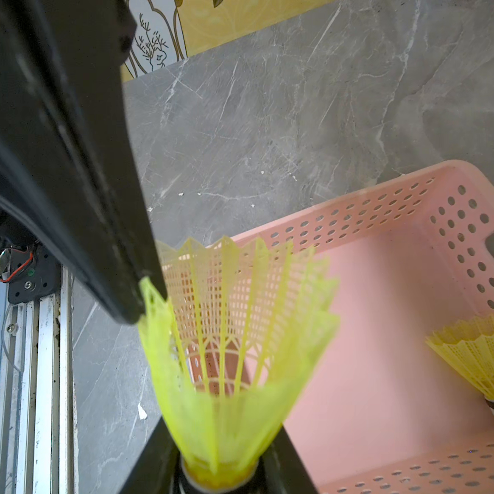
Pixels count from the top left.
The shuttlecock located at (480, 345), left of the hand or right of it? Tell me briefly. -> Pretty sure it's right.
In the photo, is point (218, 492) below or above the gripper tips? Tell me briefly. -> Point (218, 492) appears below the gripper tips in the photo.
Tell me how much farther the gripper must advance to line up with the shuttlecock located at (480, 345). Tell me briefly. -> 0.126 metres in the pointing direction.
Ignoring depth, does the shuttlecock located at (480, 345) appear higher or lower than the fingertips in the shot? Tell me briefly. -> In the shot, the shuttlecock located at (480, 345) appears higher than the fingertips.
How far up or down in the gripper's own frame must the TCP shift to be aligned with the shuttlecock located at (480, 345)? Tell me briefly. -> It's 0.085 metres down.
